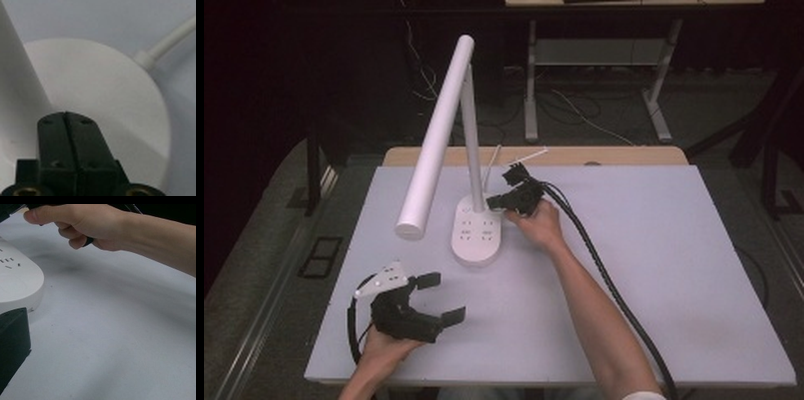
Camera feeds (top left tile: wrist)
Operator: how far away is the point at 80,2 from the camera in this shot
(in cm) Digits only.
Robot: 21
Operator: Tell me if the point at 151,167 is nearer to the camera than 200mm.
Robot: Yes
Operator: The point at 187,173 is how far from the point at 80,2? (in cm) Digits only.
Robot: 12
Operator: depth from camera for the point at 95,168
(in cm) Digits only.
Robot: 7
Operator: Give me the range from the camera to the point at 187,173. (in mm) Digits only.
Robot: 147
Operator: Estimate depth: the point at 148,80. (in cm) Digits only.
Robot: 14
